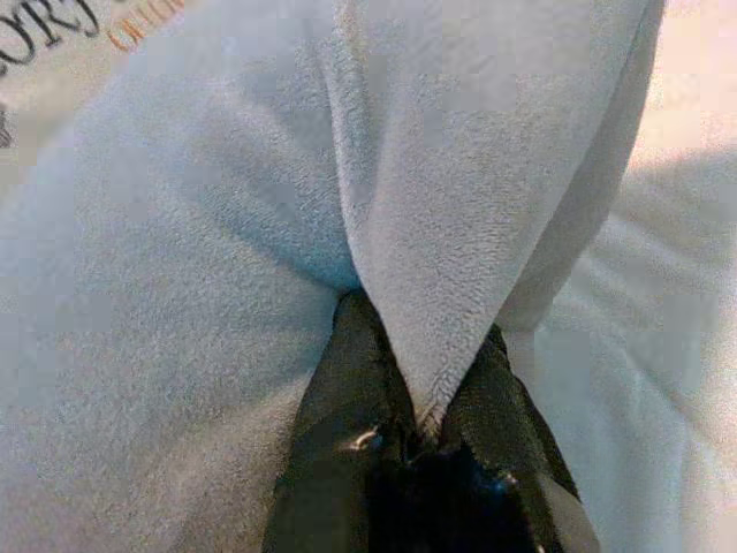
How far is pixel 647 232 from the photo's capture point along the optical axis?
0.252 meters

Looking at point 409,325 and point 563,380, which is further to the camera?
point 563,380

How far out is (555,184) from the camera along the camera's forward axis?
2.72 inches

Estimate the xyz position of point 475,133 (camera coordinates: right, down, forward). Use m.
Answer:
(0.016, -0.021, 0.070)

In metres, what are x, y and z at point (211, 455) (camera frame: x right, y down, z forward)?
(-0.024, 0.028, 0.072)

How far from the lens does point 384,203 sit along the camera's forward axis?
0.255ft

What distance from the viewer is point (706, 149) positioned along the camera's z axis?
26.9cm

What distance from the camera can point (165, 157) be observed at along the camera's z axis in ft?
0.305

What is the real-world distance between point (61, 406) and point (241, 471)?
1.19 inches

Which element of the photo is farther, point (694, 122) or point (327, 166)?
point (694, 122)

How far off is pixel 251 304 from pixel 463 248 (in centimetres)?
3.9

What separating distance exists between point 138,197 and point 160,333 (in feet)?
0.095

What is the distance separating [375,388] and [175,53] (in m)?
0.087

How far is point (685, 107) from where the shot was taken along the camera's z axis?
0.299 metres

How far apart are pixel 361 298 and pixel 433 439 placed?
0.031 metres

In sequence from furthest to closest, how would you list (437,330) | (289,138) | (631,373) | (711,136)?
(711,136)
(631,373)
(289,138)
(437,330)

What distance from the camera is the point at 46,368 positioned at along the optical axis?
7.6 cm

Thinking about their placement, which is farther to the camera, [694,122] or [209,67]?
[694,122]

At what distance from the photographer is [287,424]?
7.5cm

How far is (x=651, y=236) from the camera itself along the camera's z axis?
24.9 centimetres

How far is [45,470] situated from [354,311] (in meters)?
0.052

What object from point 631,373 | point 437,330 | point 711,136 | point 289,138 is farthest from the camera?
point 711,136

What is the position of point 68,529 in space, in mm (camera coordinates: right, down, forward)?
(-43, 36, 67)
